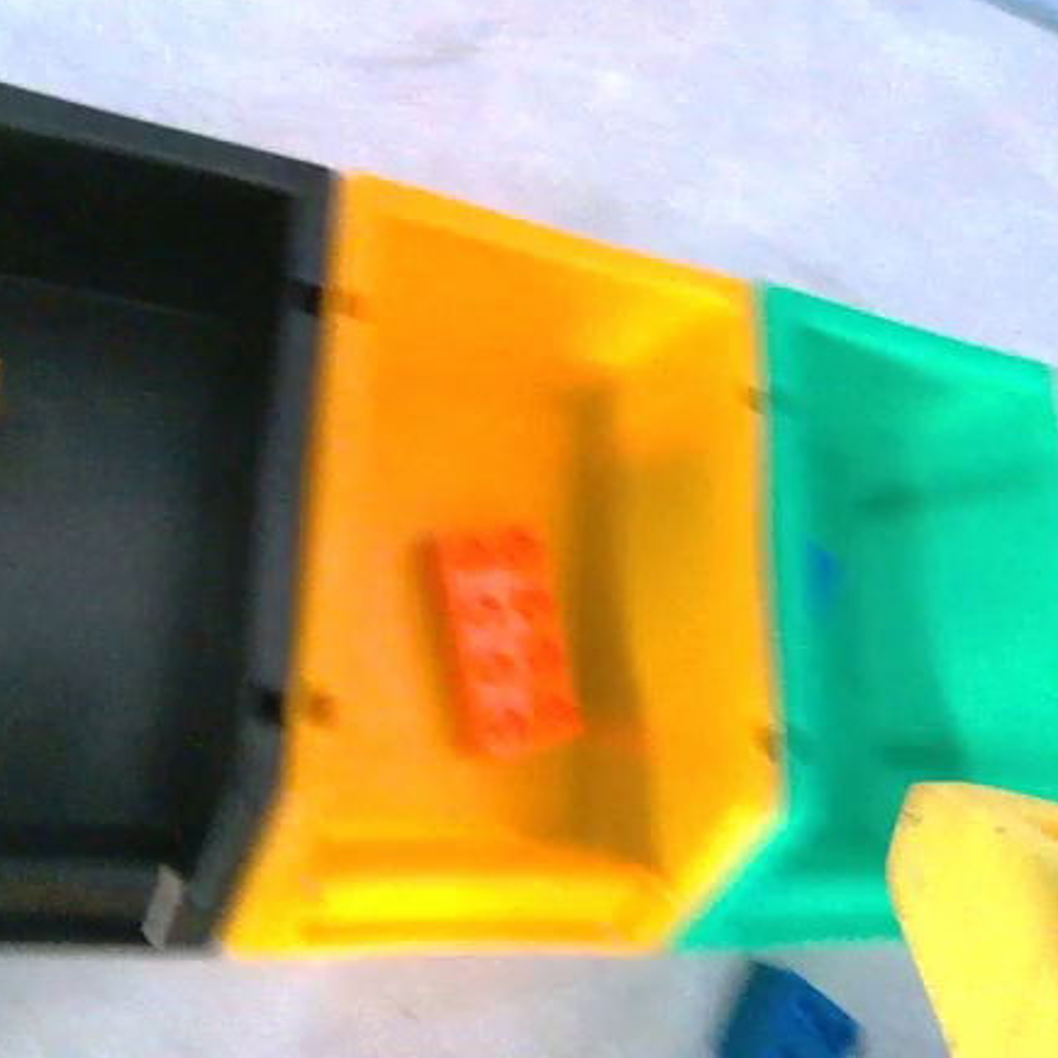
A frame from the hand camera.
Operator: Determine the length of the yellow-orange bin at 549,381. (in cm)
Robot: 18 cm
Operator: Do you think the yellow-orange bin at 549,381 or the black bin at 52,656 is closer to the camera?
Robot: the black bin
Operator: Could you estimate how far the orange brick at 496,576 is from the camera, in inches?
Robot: 11 in
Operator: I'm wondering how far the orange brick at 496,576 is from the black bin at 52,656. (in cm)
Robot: 12 cm
